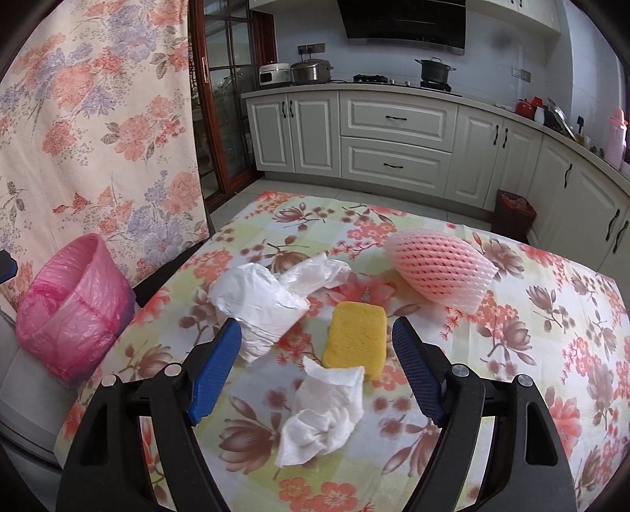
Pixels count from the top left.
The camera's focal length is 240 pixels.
[request] Where along the depth axis is the point at 168,295, counting from the camera? No need to be exact.
[reply] 28 centimetres
[request] Work out how far the point at 147,112 is from the camera's viewpoint. No need to be exact.
[reply] 40 centimetres
[request] Straight-line distance, the point at 239,242 to the point at 151,374? No need to be exact.
[reply] 22 centimetres
[request] How far back is the point at 403,93 relative to the point at 167,203, as seen by the camera? No need to be exact.
[reply] 56 centimetres
[request] From the camera, how far is the point at 352,410? No need to be exact.
[reply] 15 centimetres
[request] Please identify which of the point at 239,242 and the point at 151,374 is nearest the camera.
[reply] The point at 151,374
[request] how far the point at 168,295 from the point at 352,410
No need to be exact.
[reply] 27 centimetres
